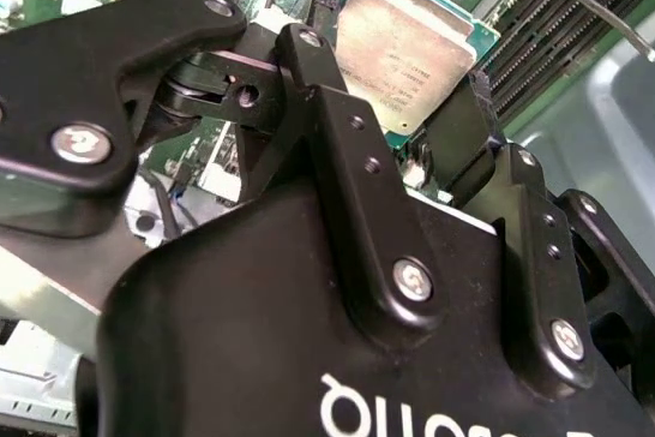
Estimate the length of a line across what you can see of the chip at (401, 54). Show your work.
Physical size ≈ 4.4 cm
Endpoints: (339, 13), (453, 89)
Size in pixels = √((453 − 339)² + (89 − 13)²) = 137 px
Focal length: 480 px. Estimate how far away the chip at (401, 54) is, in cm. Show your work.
Depth = focal length × physical size / size in pixels = 480 × 4.4 / 137 = 15.4 cm
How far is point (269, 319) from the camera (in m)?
0.060
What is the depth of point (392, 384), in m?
0.062
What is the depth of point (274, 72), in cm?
11.1
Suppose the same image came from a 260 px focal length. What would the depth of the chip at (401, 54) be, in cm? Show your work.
Depth = focal length × physical size / size in pixels = 260 × 4.4 / 137 = 8.4 cm
